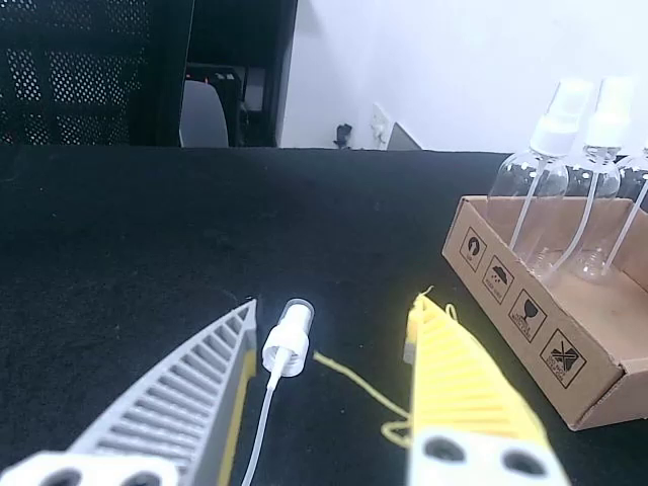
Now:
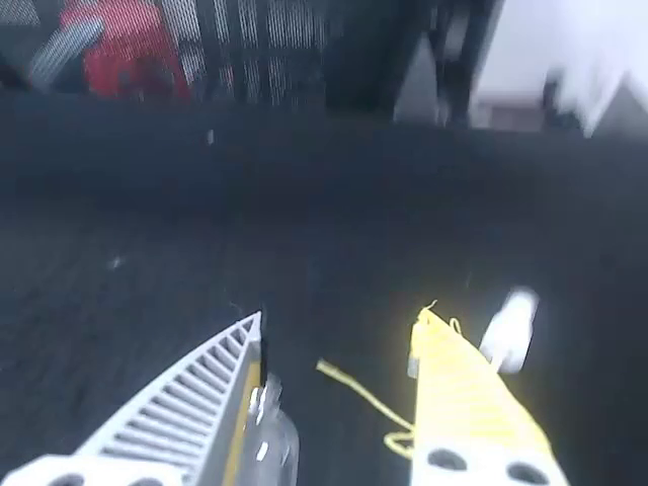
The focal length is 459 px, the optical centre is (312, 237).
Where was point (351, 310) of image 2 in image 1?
[120, 368]
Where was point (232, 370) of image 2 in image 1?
on the gripper
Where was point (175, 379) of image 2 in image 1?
on the gripper
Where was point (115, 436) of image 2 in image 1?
on the gripper
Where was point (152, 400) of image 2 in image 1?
on the gripper
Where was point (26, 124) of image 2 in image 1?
out of view
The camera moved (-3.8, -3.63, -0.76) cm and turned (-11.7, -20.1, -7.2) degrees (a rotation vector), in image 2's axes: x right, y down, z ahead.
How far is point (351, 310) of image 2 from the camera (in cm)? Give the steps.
In image 1: (120, 368)
Lens distortion: small
Corrected for the turn = (120, 368) rotated by (11.7, 20.1, 7.2) degrees = (287, 251)
Disparity in x = 287 − 351 = -64 px
Pixels from centre = 287 − 312 = -25 px
Depth = (focal length × move right − pixels from centre × move ahead) ÷ disparity = (459 × (-3.8) − (-25) × (-0.76)) ÷ (-64) = (-1744.2 − 19) ÷ (-64) = -1763.2 ÷ (-64) = 27.6 cm
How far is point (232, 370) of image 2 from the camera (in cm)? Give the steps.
In image 1: it moves with the camera, so can't triangulate
Depth by eye ≈ 9.9 cm
